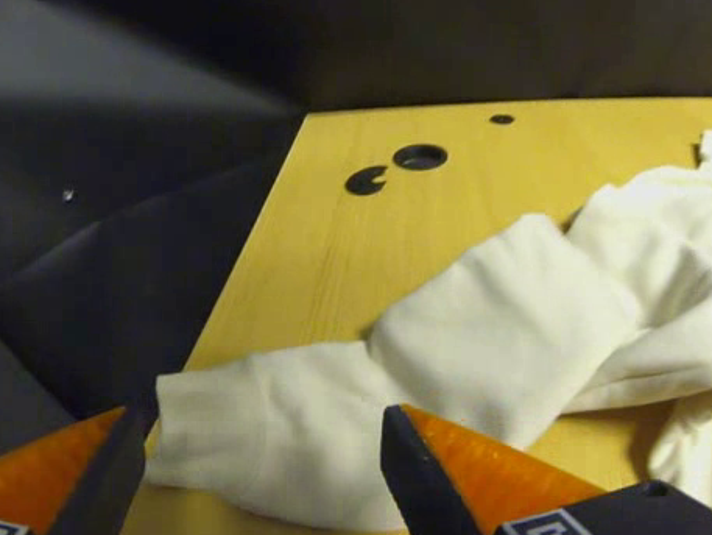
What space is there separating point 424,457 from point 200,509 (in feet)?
0.532

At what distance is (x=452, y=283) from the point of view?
0.927 ft

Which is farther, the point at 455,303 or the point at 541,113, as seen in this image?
the point at 541,113

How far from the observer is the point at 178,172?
55.0 centimetres

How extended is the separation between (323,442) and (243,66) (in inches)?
18.26

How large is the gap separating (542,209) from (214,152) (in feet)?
1.246

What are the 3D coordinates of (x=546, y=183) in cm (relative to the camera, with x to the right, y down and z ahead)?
(17.3, -7.8, 42.0)

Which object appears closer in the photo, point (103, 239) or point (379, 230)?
point (379, 230)

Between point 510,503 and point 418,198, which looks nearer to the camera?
point 510,503

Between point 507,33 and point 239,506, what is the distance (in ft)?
1.740

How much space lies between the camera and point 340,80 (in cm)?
54.1

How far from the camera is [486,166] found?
454 mm

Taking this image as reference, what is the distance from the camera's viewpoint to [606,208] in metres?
0.350

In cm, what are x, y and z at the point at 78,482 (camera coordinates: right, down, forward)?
(-6.0, 6.1, 9.4)

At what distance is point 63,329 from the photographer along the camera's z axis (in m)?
0.516

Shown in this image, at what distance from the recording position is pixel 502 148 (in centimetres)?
47.9

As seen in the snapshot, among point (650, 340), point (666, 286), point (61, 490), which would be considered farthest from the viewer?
point (666, 286)

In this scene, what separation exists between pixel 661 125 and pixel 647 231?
25.5cm

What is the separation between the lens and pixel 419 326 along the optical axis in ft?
0.917

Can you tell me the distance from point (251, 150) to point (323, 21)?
0.663ft

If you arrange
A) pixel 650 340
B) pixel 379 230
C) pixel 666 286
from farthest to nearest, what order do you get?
pixel 379 230, pixel 666 286, pixel 650 340

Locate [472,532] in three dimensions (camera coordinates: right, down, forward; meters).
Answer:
(0.026, 0.061, 0.087)

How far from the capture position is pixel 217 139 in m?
0.553
